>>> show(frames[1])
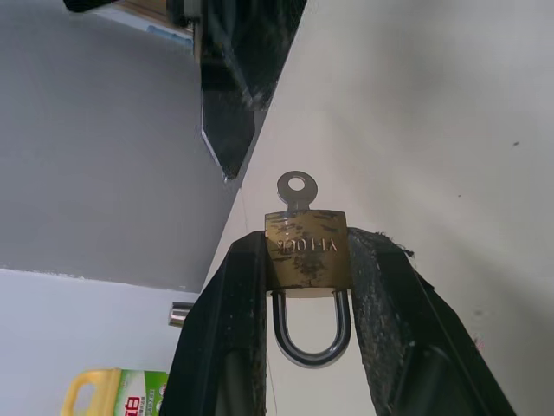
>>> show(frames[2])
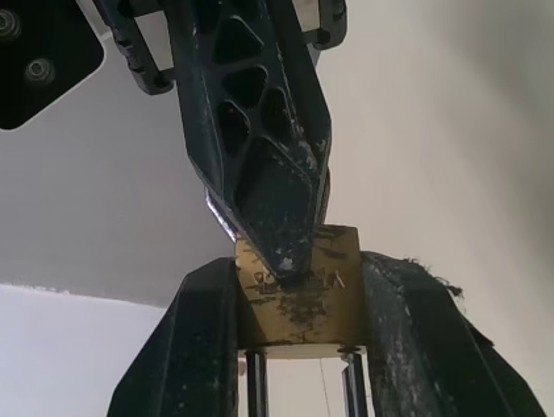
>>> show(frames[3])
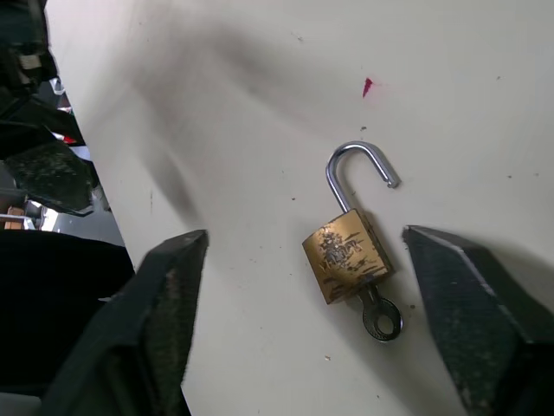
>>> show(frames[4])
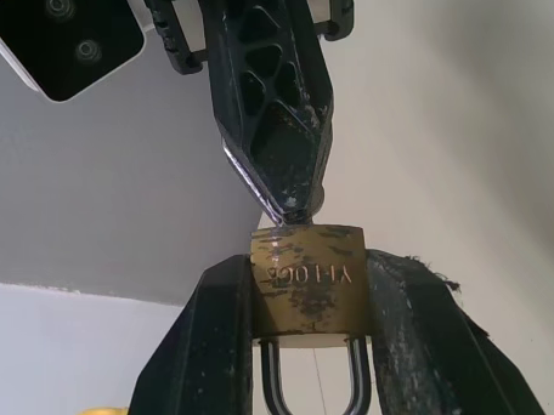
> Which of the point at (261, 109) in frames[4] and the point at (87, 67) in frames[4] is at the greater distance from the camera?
the point at (87, 67) in frames[4]
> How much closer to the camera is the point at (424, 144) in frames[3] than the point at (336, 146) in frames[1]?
21 centimetres
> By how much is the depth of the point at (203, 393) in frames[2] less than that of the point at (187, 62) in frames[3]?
13 centimetres
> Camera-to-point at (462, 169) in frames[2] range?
~26 centimetres
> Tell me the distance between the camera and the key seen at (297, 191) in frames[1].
~11 centimetres
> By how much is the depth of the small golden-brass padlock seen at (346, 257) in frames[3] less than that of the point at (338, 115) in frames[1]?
21 centimetres
